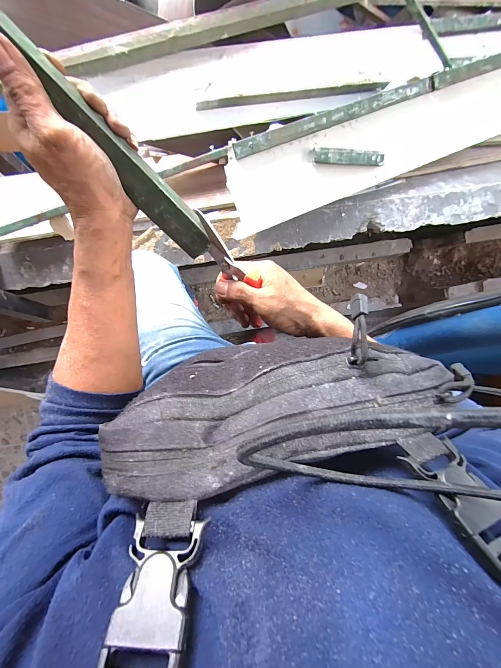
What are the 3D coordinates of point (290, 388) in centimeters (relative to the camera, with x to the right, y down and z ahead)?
(2.6, 3.6, 18.9)

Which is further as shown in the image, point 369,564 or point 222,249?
point 222,249

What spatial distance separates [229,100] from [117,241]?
0.68m

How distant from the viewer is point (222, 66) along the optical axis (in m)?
0.71

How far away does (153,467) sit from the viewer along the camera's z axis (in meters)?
0.15

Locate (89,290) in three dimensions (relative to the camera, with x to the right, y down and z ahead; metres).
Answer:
(-0.145, -0.039, 0.258)

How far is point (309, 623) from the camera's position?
0.429ft

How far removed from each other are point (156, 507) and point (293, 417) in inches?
3.59

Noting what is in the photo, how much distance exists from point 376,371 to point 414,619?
4.86 inches

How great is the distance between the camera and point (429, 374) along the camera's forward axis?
0.20 metres

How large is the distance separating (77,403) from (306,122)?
796mm

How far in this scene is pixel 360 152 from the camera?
2.530ft

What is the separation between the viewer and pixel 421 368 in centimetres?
20.3

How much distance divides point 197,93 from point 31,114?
662 millimetres

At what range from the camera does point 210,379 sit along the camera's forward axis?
0.20m

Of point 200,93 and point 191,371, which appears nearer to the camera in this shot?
point 191,371

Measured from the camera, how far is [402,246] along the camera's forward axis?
124.2 centimetres

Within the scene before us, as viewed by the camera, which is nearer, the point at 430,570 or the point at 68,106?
the point at 430,570

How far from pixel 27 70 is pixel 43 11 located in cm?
71.6

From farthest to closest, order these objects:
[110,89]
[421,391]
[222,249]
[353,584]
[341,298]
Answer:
1. [341,298]
2. [110,89]
3. [222,249]
4. [421,391]
5. [353,584]

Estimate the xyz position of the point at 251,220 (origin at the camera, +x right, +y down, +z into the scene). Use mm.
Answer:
(2, -298, 755)

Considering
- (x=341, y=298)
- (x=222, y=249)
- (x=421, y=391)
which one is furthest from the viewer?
(x=341, y=298)

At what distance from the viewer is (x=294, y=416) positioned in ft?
0.59
